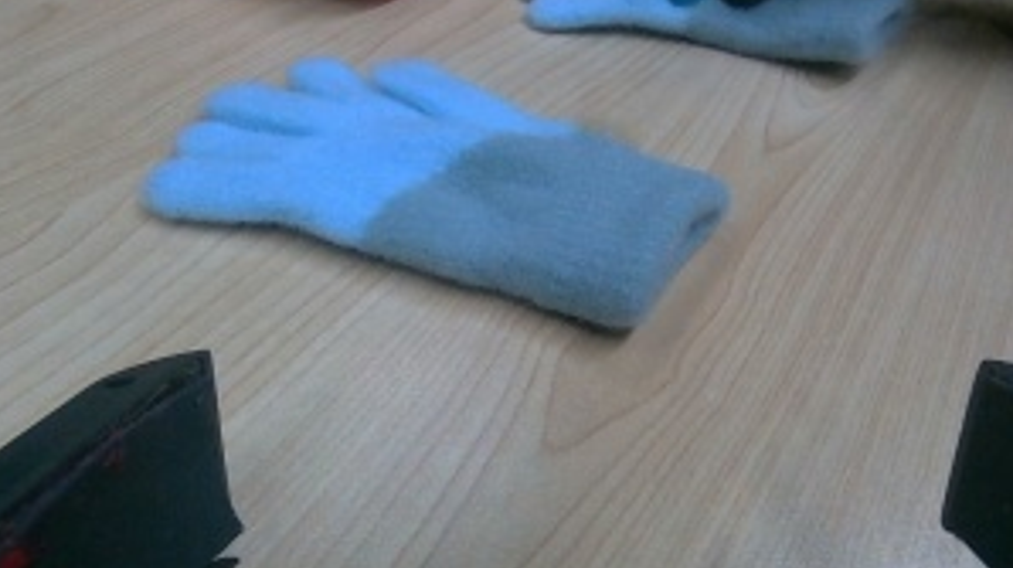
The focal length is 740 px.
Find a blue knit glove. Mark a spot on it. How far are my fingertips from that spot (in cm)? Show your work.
Where the fingertips would meet: at (579, 406), depth ≈ 11.4 cm
Blue knit glove: at (389, 161), depth ≈ 17.8 cm
Ahead = object depth - fingertip depth = 17.8 - 11.4 = 6.4 cm
Right of the fingertips ≈ -4.0 cm
Down from the fingertips ≈ -5.5 cm
Total distance = √(ahead² + right² + down²) = √(6.4² + (-4.0)² + (-5.5)²) = 9.3 cm
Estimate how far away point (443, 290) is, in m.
0.17
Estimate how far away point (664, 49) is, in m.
0.26
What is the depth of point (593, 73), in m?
0.24
